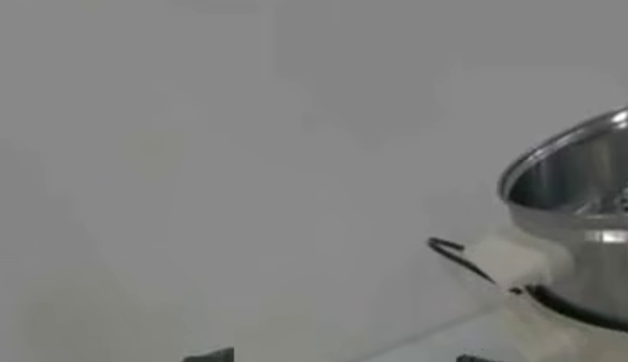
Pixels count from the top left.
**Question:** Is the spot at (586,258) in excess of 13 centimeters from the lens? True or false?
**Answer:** true

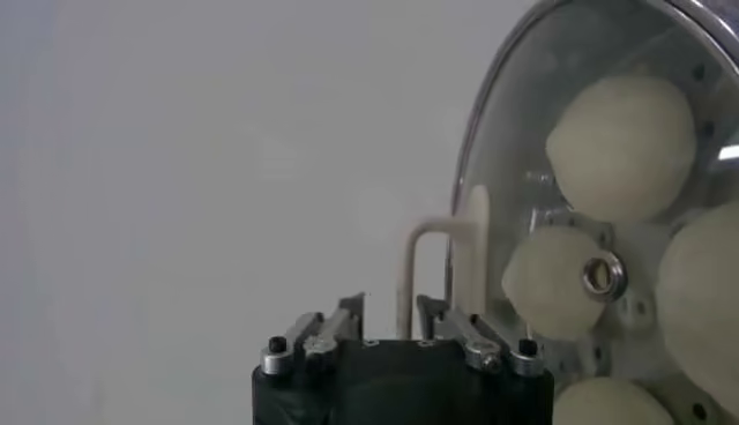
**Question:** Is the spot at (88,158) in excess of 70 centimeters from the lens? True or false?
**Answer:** false

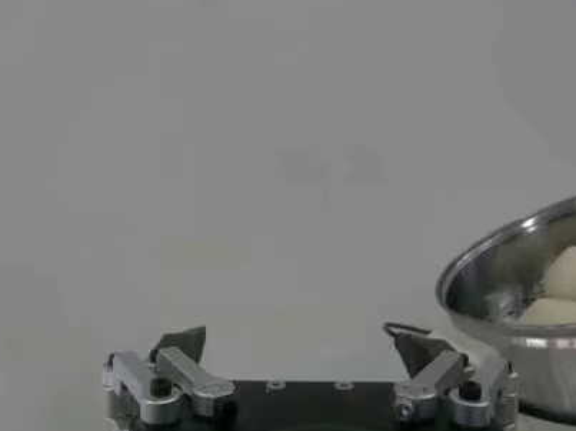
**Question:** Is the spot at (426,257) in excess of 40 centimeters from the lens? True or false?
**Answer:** true

